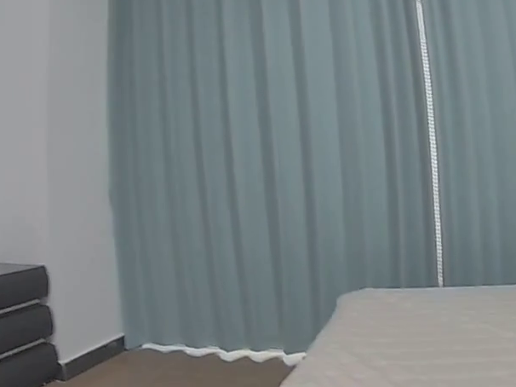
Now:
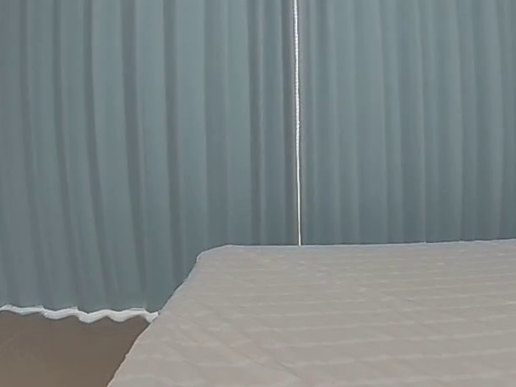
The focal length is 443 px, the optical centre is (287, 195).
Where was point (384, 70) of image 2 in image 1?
out of view
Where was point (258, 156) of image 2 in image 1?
[395, 197]
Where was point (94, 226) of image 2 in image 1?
[236, 269]
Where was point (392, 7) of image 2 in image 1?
out of view
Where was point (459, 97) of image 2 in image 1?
out of view
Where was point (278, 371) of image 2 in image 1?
out of view
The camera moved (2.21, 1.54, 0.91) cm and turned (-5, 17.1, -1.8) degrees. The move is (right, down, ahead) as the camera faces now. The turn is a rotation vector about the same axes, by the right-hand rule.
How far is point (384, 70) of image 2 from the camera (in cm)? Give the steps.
Same point in image 1: out of view, so can't triangulate
Depth ≈ 192.3 cm
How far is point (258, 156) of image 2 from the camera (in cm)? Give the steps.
Same point in image 1: (395, 197)
Lens distortion: small
Corrected for the turn = (395, 197) rotated by (5, -17.1, 1.8) degrees = (261, 160)
Parallax in y = 160 − 156 = 4 px, too small to triangulate
Depth ≈ 195.5 cm
